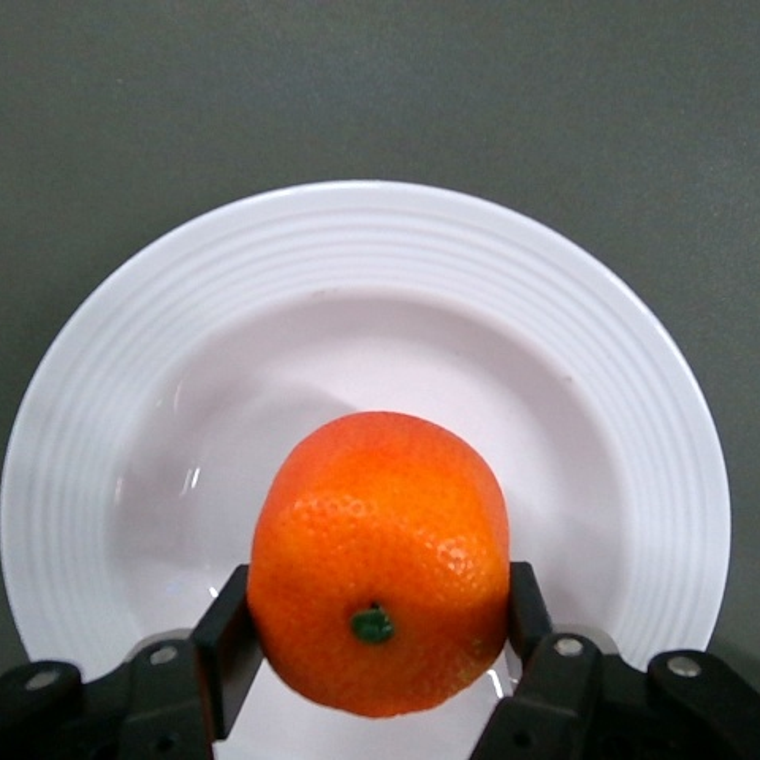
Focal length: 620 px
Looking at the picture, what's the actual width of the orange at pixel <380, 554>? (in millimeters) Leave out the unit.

56

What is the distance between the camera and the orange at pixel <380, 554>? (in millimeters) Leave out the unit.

120

